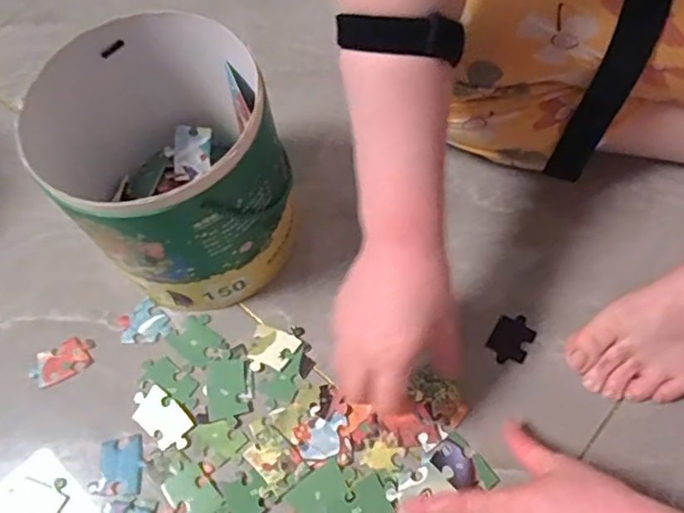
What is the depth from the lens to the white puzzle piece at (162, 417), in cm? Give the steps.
Edge pixels: (137, 392), (185, 447)
Actual size across the line of sight ≈ 6.2 cm
Size in pixels = sqrt((185 - 137)^2 + (447 - 392)^2) = 73 px
Focal length ≈ 590 px
Depth = focal length * actual size / size in pixels = 590 * 6.2 / 73 = 50.1 cm
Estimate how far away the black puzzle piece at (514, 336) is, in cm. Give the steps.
Edge pixels: (487, 339), (534, 339)
Actual size across the line of sight ≈ 4.1 cm
Size in pixels = 534 - 487 = 47 px
Depth = focal length * actual size / size in pixels = 590 * 4.1 / 47 = 51.5 cm
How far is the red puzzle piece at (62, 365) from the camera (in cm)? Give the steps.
Edge pixels: (29, 376), (95, 345)
Actual size across the line of sight ≈ 6.5 cm
Size in pixels = sqrt((95 - 29)^2 + (376 - 345)^2) = 73 px
Depth = focal length * actual size / size in pixels = 590 * 6.5 / 73 = 52.5 cm
